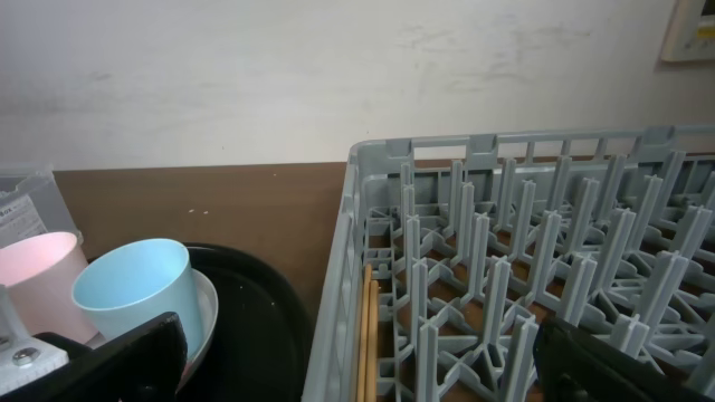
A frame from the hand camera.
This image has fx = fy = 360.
Q1. To bring the blue cup to the middle of the view, should the image content be dragged left or right? Return JSON.
A1. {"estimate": "right"}

Q2. Which side edge of the frame is the blue cup closest to: left or right? Return JSON.
A2. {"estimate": "left"}

